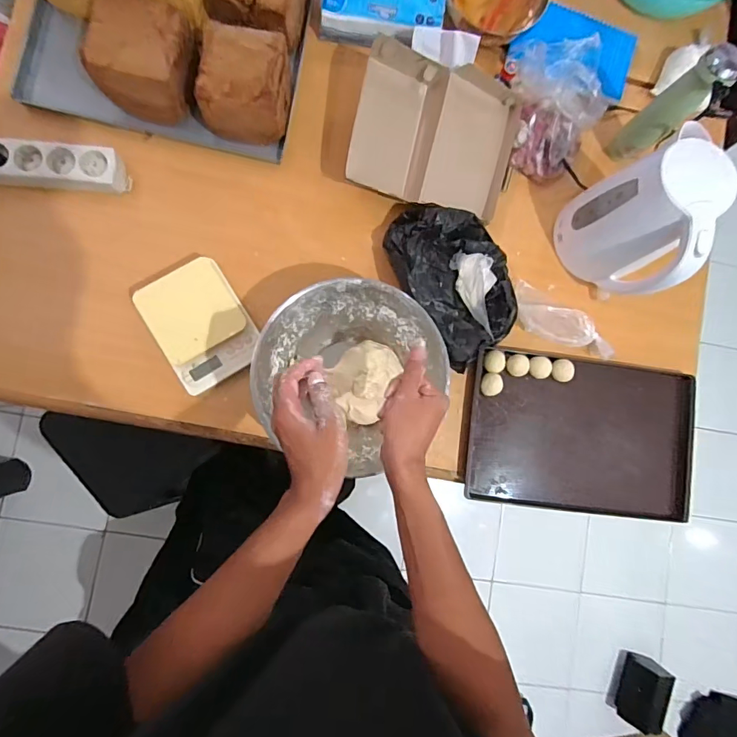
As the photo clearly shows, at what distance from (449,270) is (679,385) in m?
0.41

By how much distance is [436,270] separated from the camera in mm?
702

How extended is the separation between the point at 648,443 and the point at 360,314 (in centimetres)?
50.9

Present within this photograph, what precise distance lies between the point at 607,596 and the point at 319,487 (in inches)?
55.69

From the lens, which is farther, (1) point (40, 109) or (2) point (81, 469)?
(2) point (81, 469)

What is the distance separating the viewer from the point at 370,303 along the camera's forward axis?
2.170ft

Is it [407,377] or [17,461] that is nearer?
[407,377]

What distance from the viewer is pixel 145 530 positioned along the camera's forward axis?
4.319 feet

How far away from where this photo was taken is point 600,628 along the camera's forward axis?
56.13 inches

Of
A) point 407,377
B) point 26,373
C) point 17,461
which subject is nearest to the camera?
point 407,377

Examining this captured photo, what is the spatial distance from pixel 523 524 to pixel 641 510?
811mm

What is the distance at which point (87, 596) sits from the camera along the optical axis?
1255 mm

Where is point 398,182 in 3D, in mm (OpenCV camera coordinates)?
(48, -298, 711)

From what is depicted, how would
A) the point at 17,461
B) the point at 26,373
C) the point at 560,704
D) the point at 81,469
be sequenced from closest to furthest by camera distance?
the point at 26,373 → the point at 81,469 → the point at 17,461 → the point at 560,704

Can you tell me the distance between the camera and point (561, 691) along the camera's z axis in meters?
1.39

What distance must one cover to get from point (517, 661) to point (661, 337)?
3.885ft

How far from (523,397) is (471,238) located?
268mm

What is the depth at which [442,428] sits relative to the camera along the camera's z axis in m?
0.71

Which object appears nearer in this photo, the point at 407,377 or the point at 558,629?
the point at 407,377

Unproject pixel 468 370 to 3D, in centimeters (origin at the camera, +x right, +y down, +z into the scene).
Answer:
(15.9, 0.3, 70.9)

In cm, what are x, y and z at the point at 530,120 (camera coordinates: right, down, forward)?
(25.5, -39.0, 69.7)

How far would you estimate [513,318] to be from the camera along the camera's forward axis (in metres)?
0.69

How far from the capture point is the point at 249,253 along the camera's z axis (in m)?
0.70
